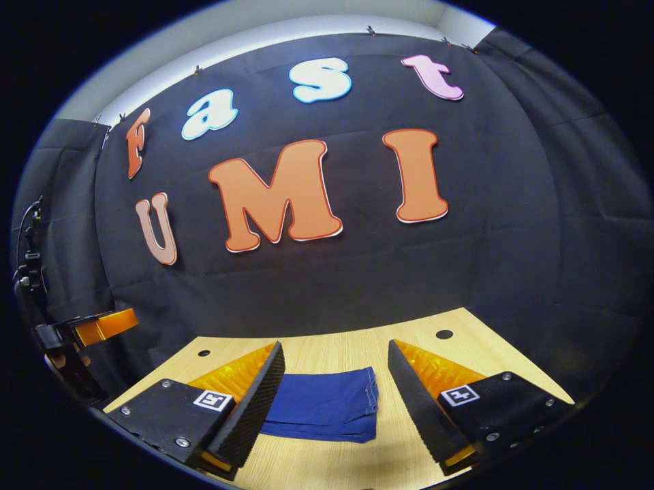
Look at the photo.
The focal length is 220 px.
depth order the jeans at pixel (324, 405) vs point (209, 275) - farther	Point (209, 275).
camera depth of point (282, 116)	446 millimetres.
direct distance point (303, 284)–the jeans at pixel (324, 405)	366 millimetres.
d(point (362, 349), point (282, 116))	738 millimetres.
